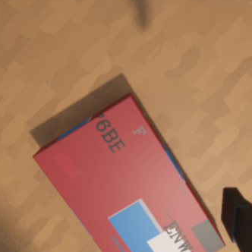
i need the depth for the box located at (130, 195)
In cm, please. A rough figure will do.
24 centimeters.

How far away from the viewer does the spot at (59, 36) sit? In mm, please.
236 millimeters.

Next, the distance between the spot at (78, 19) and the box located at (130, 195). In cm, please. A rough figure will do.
14 centimeters.

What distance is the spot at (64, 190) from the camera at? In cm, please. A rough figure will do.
24 centimeters.

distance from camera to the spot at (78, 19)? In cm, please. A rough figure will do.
23 centimeters.

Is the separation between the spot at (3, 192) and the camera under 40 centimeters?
Yep.

